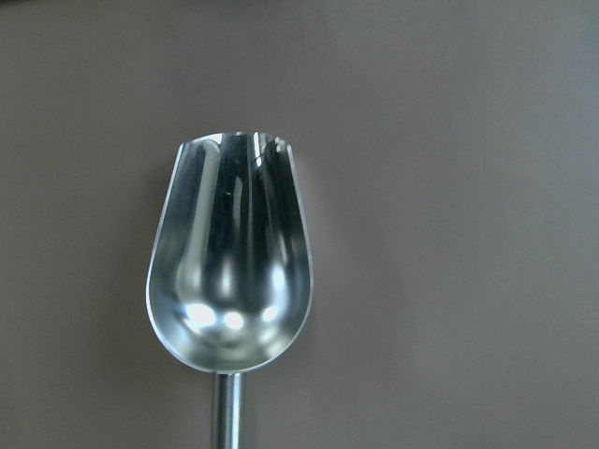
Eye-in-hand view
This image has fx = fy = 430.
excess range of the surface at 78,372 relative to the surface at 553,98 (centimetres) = 4.5
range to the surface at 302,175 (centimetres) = 28.8
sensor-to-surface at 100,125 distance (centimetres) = 30.5
